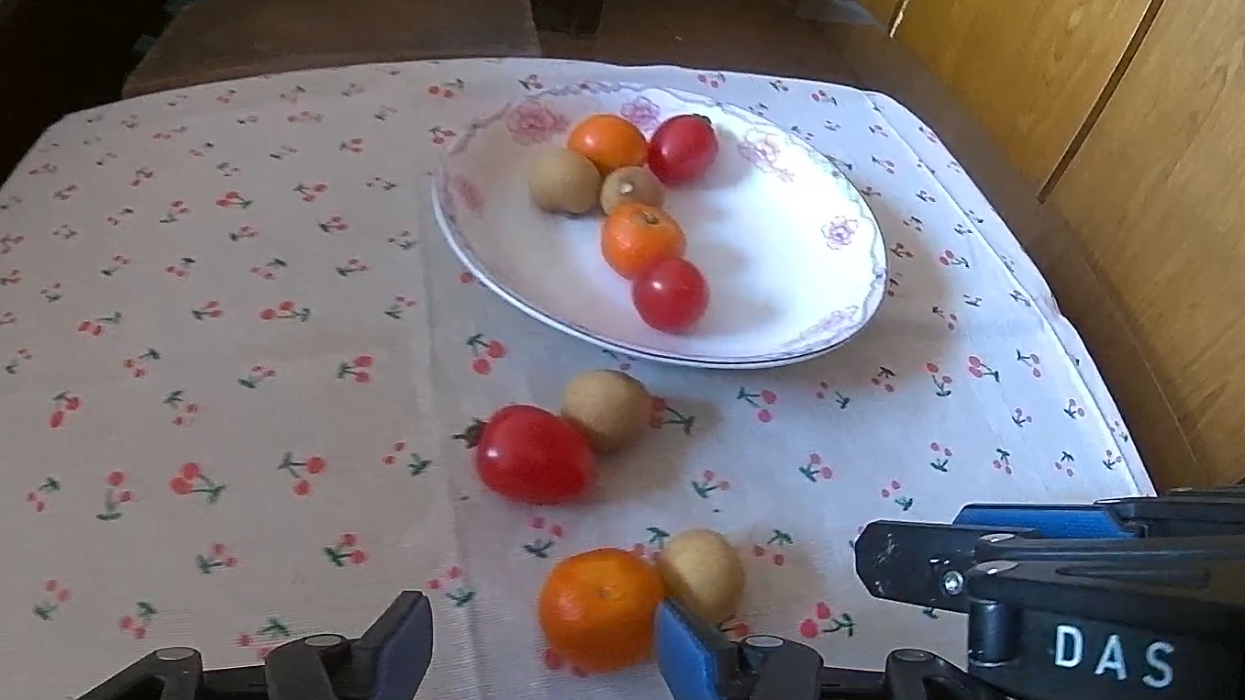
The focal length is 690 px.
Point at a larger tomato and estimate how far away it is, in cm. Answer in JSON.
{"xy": [532, 454], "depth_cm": 19.8}
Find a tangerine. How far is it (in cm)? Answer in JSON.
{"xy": [598, 599], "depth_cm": 17.2}
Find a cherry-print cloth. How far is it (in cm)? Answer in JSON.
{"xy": [185, 396], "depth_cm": 22.0}
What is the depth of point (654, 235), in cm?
24.8
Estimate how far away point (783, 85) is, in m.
0.384
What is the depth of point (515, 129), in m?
0.289
